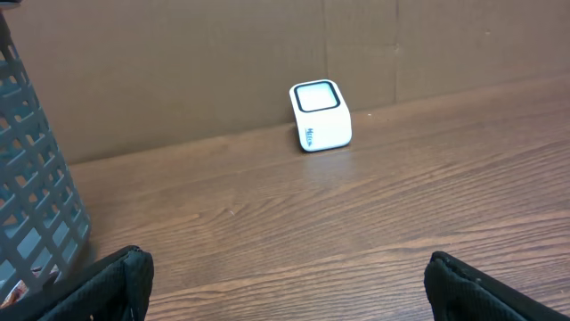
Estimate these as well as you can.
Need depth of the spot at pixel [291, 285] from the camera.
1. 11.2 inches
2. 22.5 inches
1

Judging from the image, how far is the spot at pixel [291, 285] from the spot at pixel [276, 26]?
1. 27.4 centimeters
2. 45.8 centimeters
2

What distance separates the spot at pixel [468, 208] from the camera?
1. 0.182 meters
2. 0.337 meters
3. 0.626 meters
2

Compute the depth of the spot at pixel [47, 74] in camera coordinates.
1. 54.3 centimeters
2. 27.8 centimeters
1

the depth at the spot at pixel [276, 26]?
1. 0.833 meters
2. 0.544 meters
2

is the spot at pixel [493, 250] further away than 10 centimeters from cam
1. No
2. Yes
2

